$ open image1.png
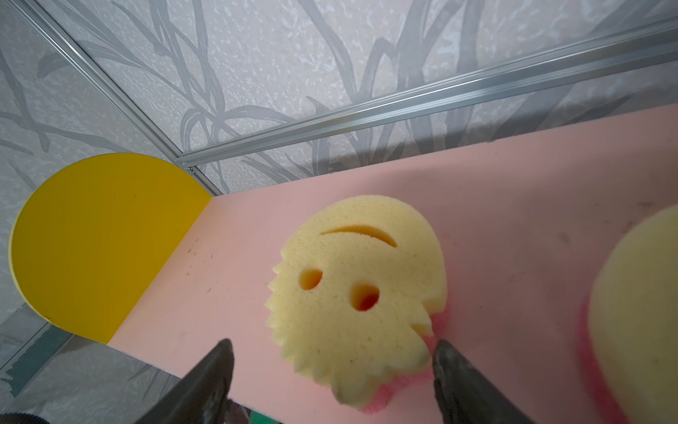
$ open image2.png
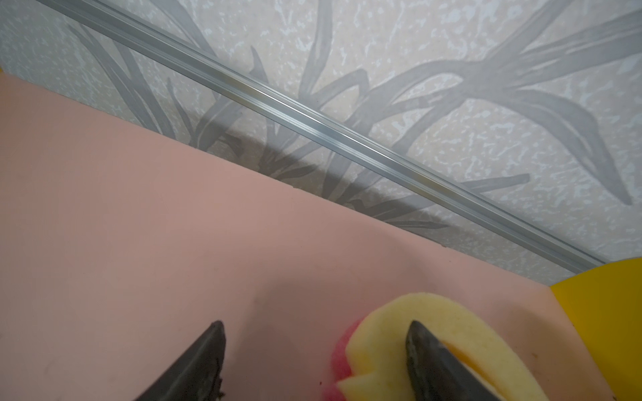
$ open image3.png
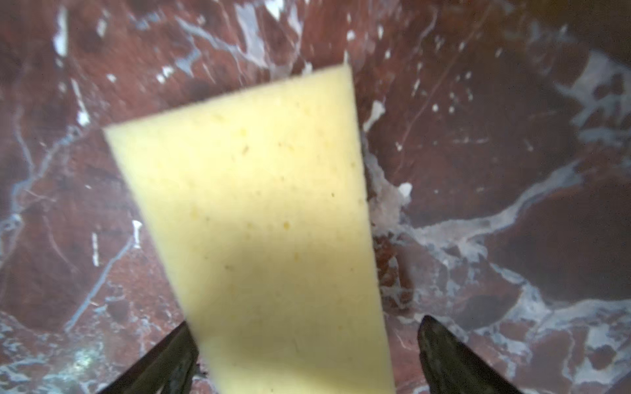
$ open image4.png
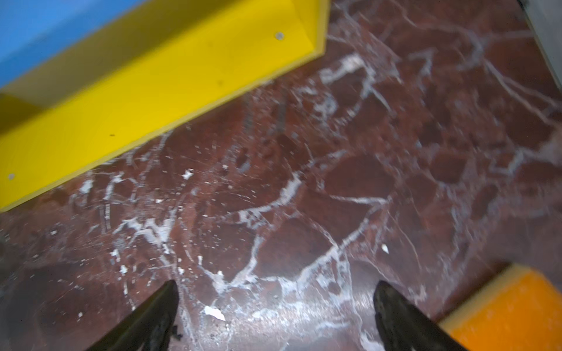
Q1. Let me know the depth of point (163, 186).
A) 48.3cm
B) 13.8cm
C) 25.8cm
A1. C)

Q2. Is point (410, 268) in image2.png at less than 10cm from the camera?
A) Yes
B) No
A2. B)

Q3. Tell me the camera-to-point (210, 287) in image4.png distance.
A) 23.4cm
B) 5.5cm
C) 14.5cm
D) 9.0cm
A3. A)

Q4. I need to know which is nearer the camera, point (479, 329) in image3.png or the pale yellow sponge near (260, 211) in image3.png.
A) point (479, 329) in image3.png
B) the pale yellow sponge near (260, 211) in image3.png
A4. B)

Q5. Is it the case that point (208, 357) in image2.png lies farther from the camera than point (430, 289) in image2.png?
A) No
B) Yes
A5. A)

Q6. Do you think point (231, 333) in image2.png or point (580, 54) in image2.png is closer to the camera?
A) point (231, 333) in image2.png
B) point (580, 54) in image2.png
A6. A)

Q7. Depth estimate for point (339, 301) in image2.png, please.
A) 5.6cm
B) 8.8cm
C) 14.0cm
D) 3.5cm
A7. C)

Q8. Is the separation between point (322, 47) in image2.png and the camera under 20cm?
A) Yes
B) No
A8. B)

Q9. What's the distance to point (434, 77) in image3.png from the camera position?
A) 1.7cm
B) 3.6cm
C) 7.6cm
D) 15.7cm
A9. C)

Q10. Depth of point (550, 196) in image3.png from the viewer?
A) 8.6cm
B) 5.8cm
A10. A)

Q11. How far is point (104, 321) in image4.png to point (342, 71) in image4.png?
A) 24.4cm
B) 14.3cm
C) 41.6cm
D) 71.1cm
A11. C)

